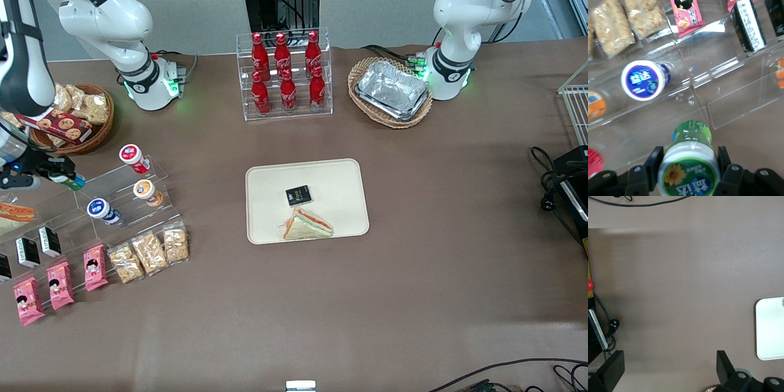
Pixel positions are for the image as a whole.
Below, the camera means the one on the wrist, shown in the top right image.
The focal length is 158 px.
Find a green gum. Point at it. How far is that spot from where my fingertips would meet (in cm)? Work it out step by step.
Where the fingertips would meet: at (691, 152), depth: about 15.5 cm
Green gum: at (690, 164), depth: about 12.5 cm
Ahead = object depth - fingertip depth = 12.5 - 15.5 = -3.0 cm
Right of the fingertips: about 0.1 cm
Down from the fingertips: about -0.1 cm
Distance = sqrt(ahead^2 + right^2 + down^2) = sqrt((-3.0)^2 + 0.1^2 + (-0.1)^2) = 3.0 cm
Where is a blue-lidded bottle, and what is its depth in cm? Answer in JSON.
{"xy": [643, 80], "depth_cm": 21.0}
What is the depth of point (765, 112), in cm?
39.8
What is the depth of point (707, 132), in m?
0.194
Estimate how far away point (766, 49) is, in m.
0.230
